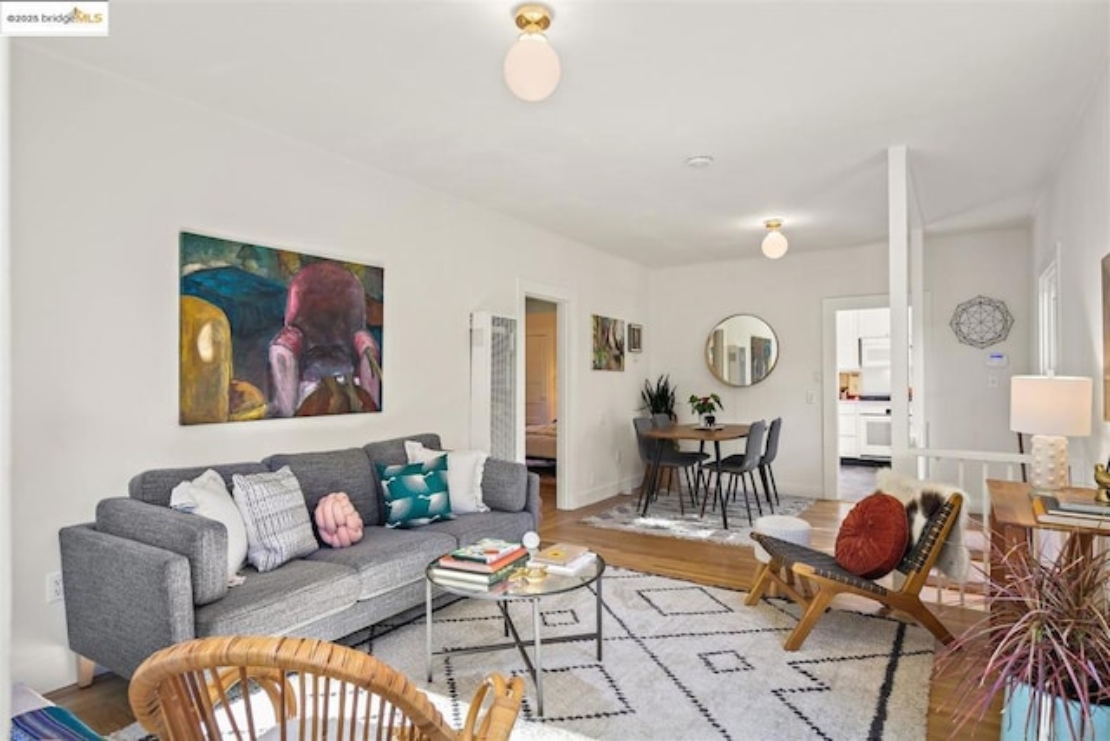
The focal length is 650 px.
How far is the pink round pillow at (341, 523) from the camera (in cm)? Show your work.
Edge pixels: (339, 491), (339, 548)
Real size ~ 26.1 cm
Size in pixels = 548 - 491 = 57 px
Distance from the camera = focal length * real size / size in pixels = 650 * 26.1 / 57 = 297.6 cm
